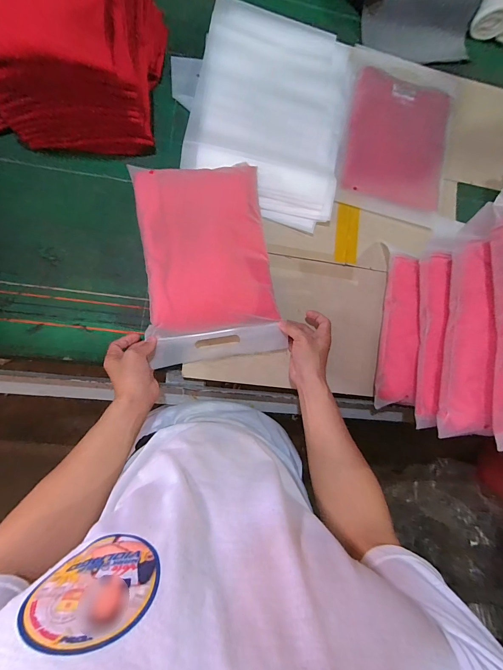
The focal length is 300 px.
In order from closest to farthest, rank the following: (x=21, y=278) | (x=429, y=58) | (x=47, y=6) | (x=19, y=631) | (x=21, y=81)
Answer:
(x=19, y=631) → (x=47, y=6) → (x=21, y=81) → (x=21, y=278) → (x=429, y=58)

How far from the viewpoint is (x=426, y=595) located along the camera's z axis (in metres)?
0.266

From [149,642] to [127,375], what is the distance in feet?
1.039

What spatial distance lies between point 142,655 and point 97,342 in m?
0.459

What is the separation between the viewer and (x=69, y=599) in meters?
0.183

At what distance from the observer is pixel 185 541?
9.49 inches

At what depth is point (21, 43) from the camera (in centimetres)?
37.9

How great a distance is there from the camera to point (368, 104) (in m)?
0.648

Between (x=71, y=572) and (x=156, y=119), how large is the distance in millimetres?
702

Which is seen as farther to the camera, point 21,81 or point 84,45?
point 21,81

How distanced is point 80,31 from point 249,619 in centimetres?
63.5

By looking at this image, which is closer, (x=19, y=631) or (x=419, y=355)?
(x=19, y=631)

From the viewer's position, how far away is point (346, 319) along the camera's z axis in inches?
23.95

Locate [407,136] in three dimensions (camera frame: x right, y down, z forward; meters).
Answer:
(0.337, -0.430, 0.655)

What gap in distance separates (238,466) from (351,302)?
0.391 m

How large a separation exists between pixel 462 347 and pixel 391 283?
20.7 cm

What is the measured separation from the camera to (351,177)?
63.3cm

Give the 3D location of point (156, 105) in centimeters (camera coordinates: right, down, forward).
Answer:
(-18.6, -45.2, 59.5)

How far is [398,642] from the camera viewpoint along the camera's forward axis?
0.614 ft

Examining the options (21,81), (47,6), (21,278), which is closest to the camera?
(47,6)

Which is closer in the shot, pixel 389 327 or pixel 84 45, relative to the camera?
pixel 84 45

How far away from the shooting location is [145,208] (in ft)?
1.638

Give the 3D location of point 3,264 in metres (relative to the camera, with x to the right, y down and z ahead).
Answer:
(-0.426, -0.121, 0.520)
